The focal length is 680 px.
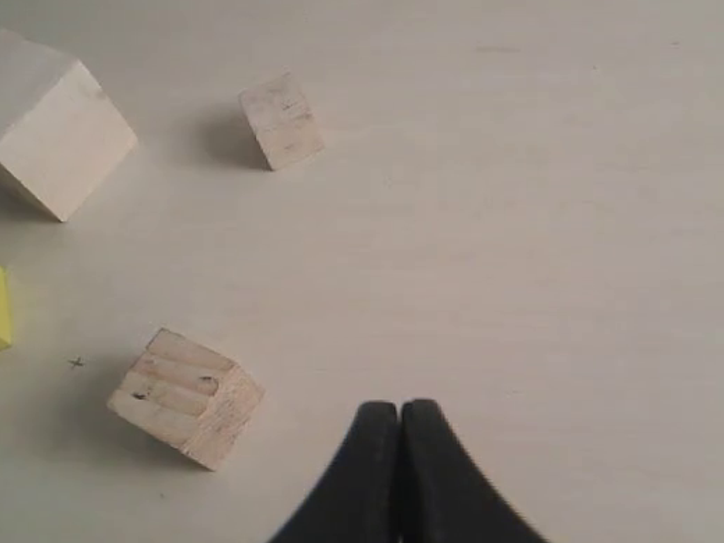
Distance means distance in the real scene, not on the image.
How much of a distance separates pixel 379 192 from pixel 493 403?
0.521 ft

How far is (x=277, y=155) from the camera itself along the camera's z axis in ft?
1.520

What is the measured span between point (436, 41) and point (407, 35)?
0.078 ft

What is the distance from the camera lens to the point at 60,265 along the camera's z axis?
0.472 metres

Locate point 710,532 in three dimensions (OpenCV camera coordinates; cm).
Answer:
(16.4, 12.2, 32.0)

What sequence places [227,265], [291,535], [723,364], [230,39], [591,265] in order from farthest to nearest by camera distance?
1. [230,39]
2. [227,265]
3. [591,265]
4. [723,364]
5. [291,535]

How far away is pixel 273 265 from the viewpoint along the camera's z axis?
0.439 meters

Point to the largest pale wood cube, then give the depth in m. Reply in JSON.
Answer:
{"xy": [38, 120], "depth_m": 0.438}

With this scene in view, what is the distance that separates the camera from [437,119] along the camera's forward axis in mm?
471

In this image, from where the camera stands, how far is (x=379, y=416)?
10.8 cm

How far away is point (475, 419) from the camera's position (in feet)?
1.203

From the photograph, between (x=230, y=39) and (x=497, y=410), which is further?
(x=230, y=39)

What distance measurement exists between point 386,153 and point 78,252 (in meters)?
0.218

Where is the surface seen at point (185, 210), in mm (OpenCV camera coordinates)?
(-120, -41, 475)

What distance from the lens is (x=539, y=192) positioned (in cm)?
42.6

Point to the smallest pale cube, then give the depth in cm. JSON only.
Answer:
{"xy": [283, 120], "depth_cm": 44.5}

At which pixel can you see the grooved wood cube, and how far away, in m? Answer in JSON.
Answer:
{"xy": [187, 394], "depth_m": 0.352}

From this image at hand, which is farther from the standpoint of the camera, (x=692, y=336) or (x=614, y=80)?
(x=614, y=80)

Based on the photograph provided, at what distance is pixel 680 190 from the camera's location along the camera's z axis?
0.409m

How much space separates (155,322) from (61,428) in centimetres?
7.9
